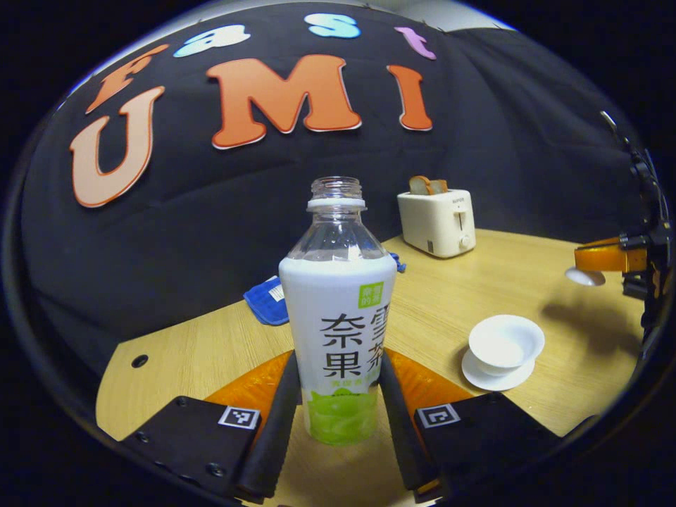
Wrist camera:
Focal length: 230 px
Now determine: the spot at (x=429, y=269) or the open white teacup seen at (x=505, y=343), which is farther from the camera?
spot at (x=429, y=269)

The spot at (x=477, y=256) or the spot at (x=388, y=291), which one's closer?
spot at (x=388, y=291)

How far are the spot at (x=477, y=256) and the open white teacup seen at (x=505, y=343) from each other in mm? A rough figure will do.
300

